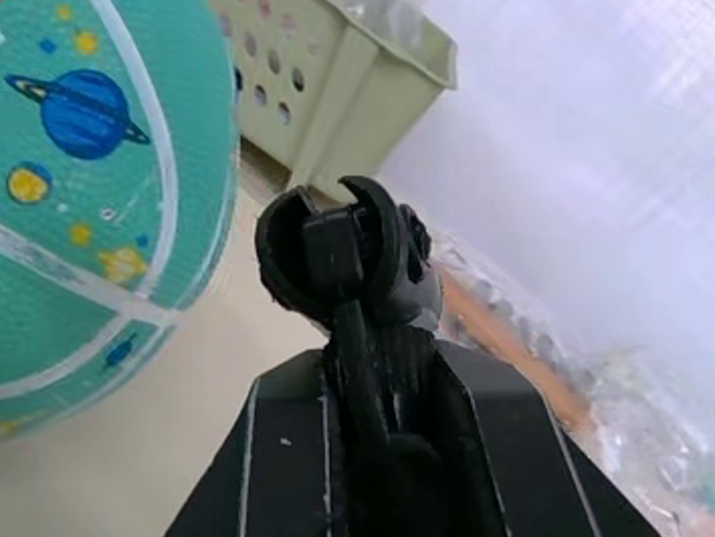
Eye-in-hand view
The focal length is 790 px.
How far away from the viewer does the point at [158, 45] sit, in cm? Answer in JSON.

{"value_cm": 19.3}

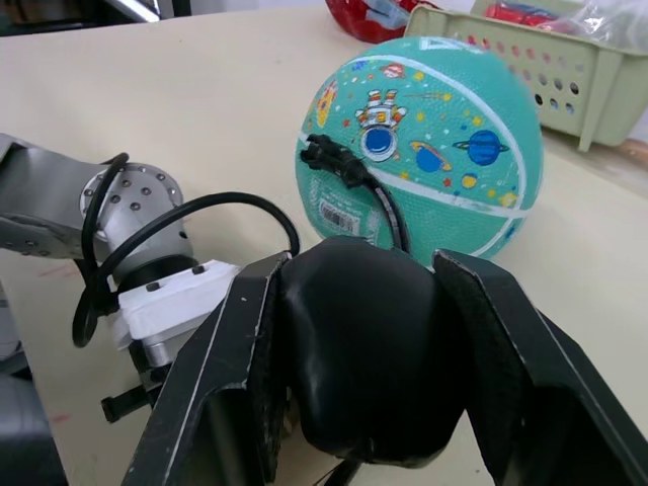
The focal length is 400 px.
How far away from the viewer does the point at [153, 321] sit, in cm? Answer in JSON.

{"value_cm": 18.1}

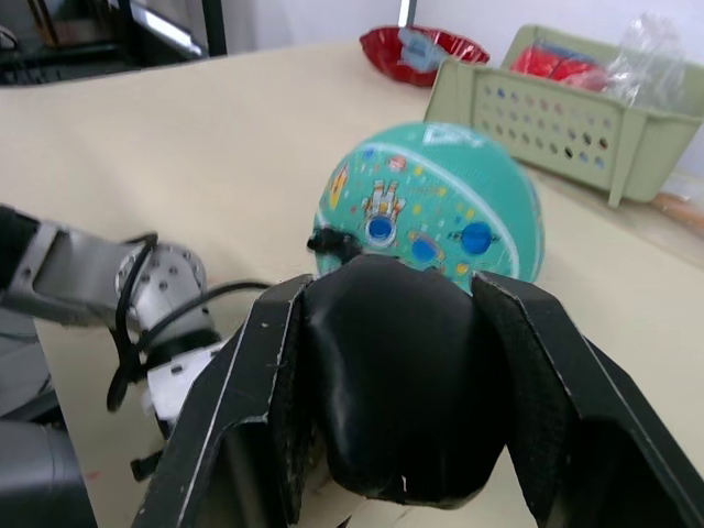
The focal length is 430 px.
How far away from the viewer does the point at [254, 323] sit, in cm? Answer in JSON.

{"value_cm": 7.1}

